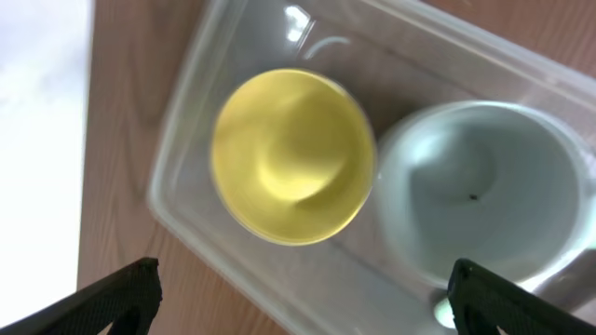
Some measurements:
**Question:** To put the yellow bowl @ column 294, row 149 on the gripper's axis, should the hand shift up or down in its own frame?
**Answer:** It's down.

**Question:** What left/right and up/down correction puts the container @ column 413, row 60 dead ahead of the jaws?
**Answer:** That's 3.3 in right and 1.8 in up.

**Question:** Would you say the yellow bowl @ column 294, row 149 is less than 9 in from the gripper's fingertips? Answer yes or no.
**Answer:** yes

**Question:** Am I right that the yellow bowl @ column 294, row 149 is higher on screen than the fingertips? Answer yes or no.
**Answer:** Yes.

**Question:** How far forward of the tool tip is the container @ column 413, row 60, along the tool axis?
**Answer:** 6.5 in ahead.

